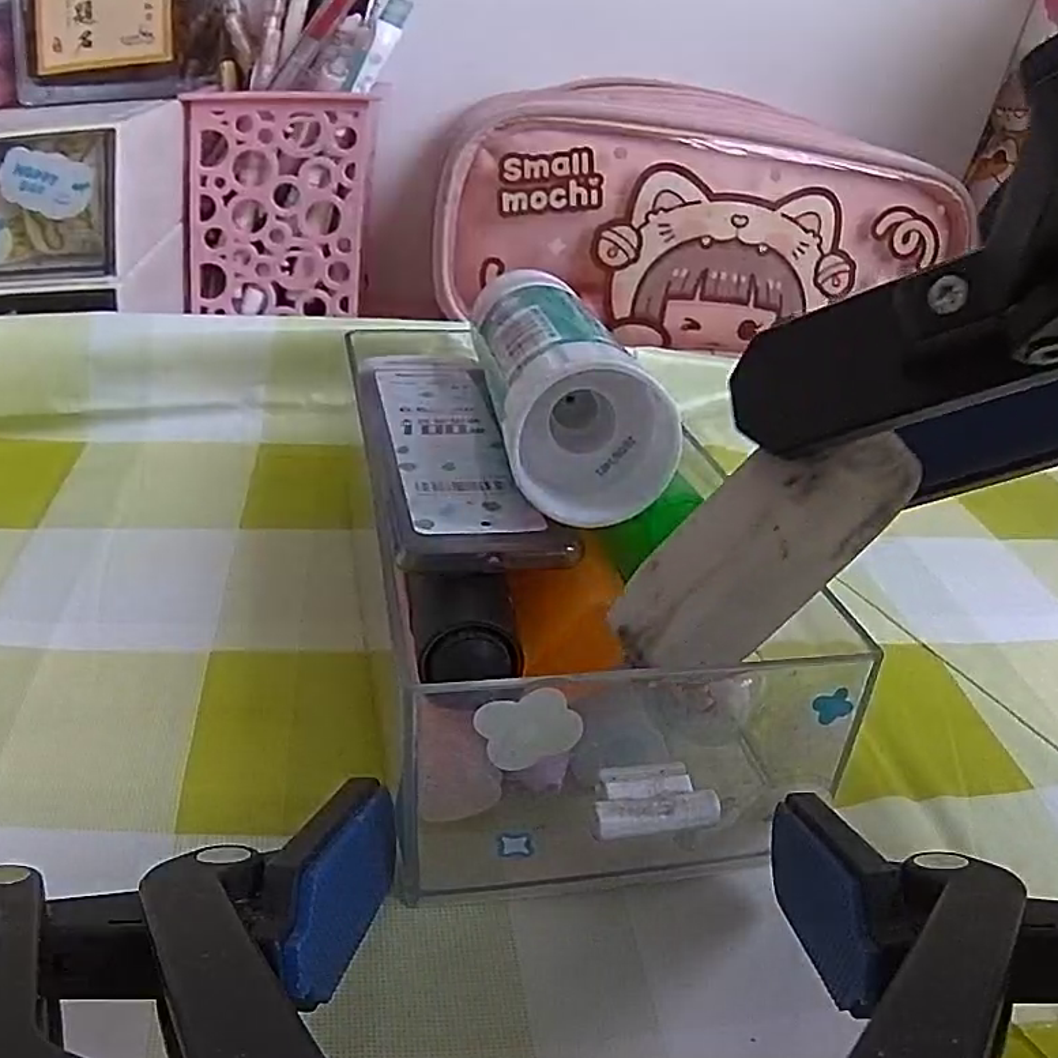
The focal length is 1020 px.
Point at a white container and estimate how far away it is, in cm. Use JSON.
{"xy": [591, 430], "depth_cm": 17.0}
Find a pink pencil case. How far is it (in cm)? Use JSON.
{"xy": [697, 215], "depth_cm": 37.0}
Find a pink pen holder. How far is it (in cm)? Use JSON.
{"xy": [273, 159], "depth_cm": 35.3}
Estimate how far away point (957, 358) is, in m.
0.11
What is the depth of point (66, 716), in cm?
18.4
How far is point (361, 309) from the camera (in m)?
0.43
